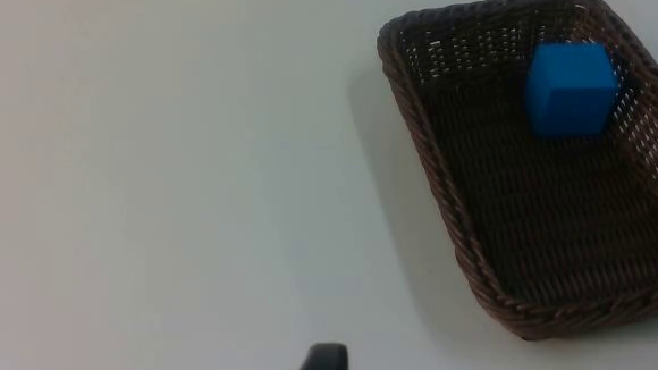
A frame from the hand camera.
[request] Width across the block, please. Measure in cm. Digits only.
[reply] 6.7
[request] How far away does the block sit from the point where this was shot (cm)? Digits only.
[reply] 49.9
